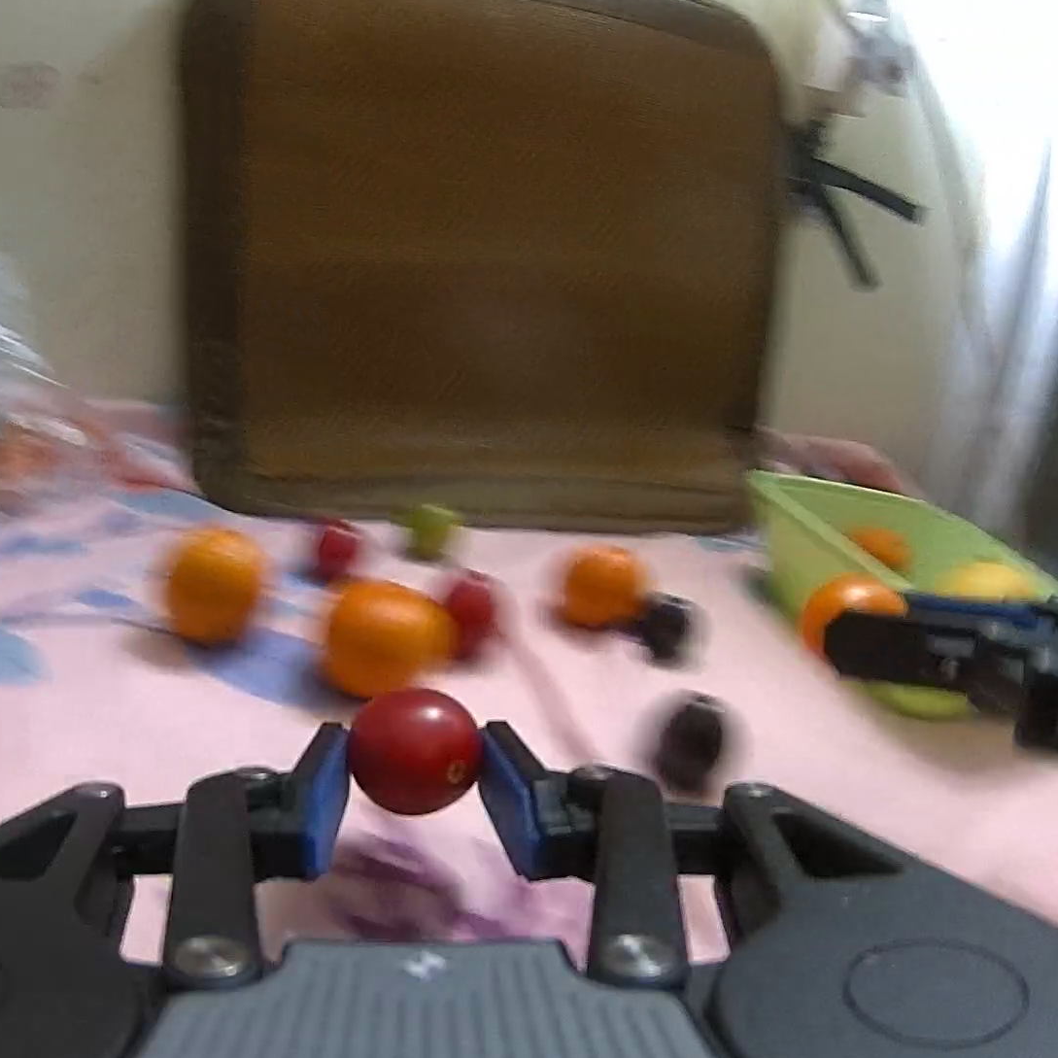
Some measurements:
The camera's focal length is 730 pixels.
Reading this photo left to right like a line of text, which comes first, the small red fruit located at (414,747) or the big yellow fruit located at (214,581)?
the big yellow fruit
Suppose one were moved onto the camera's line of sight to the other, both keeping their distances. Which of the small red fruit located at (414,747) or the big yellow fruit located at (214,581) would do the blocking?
the small red fruit
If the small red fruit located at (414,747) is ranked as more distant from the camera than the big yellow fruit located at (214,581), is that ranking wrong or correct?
wrong
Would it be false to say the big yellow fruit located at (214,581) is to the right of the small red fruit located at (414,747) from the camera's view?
yes
